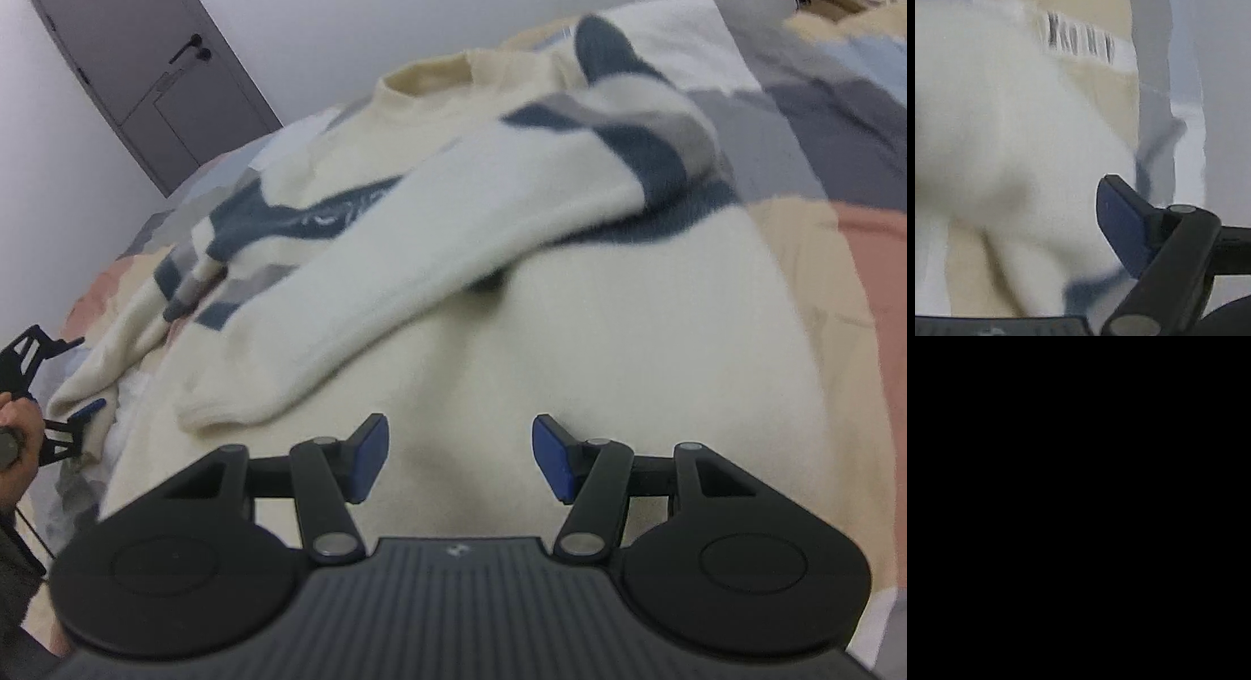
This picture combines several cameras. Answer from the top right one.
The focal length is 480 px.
<question>Tell me how far into the scene pixel (1173, 157) sits, measured from the camera. No need to be exact. Write numbers in words.</question>
<answer>Twenty-five inches</answer>
<question>Say whether pixel (1248, 7) is located less than 58 inches from the camera that shot this.</question>
<answer>Yes</answer>
<question>please estimate depth for pixel (1222, 142)
No need to be exact. Write numbers in words.</question>
<answer>Forty-six inches</answer>
<question>Which is closer to where the photo was taken from, pixel (1180, 260) or pixel (1219, 47)?</question>
<answer>Pixel (1180, 260)</answer>
<question>How far away from the viewer does pixel (1138, 221) sit? No need to be exact. Write numbers in words.</question>
<answer>Five inches</answer>
<question>How far away from the viewer does pixel (1230, 112) sit? No need to be exact. Write numbers in words.</question>
<answer>Forty-six inches</answer>
